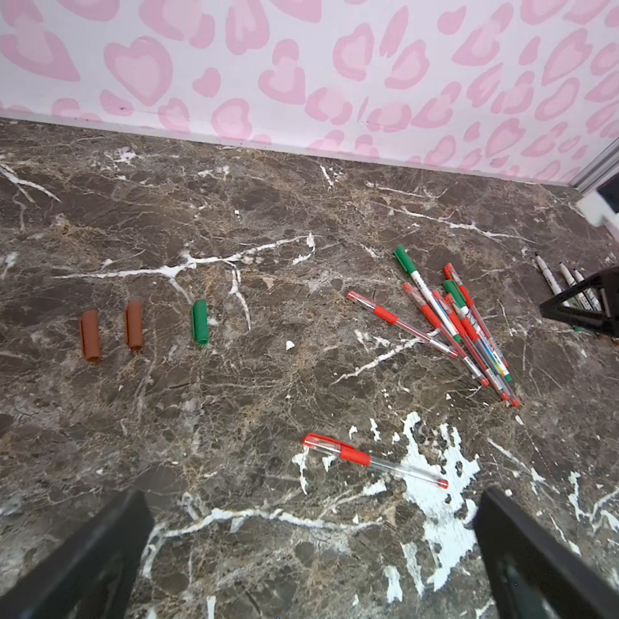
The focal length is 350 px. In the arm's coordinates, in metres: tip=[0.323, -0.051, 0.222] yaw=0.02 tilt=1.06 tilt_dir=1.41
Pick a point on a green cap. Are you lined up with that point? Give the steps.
Green cap: pixel (199, 321)
Spot straight below the gripper: (220, 535)
Offset right in the image ≈ -0.042 m
Offset up in the image ≈ 0.164 m
Image right, in the arm's axes = (cos(yaw), sin(yaw)) = (cos(0.02), sin(0.02)) = (1.000, 0.020)
Image up, in the arm's axes = (-sin(yaw), cos(yaw)) = (-0.020, 1.000)
Move = offset right · image right + offset up · image up = -0.042 · (1.000, 0.020) + 0.164 · (-0.020, 1.000) = (-0.045, 0.163) m
Goal = tip + move = (0.323, -0.051) + (-0.045, 0.163) = (0.278, 0.112) m
Distance to move = √((-0.045)² + 0.163²) = 0.169 m
Lined up (within 0.02 m)? 0.169 ≥ 0.02, so no
